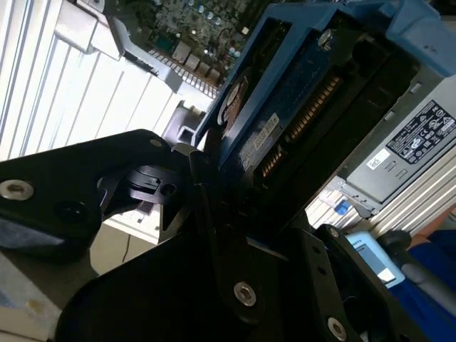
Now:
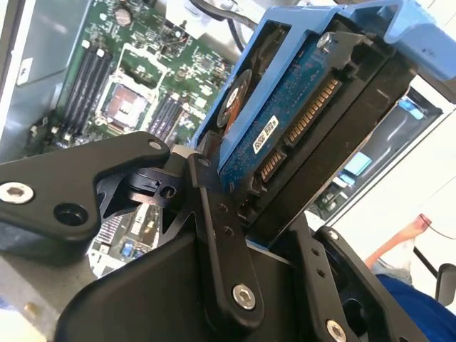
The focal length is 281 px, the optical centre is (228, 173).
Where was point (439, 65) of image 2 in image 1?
moved
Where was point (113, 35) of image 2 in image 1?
out of view
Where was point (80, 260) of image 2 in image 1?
on the gripper
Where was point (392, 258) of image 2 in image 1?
out of view
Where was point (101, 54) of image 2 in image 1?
out of view
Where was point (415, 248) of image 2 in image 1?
out of view
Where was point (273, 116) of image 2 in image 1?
moved
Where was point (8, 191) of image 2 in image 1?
on the gripper
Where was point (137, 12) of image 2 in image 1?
out of view
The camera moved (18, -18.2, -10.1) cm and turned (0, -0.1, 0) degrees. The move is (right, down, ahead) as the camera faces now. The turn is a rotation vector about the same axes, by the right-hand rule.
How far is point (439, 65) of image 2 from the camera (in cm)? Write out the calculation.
In image 1: it moved, so can't triangulate
Estimated depth ≈ 7.4 cm
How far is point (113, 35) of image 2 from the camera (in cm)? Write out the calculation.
In image 1: out of view, so can't triangulate
Estimated depth ≈ 39.1 cm
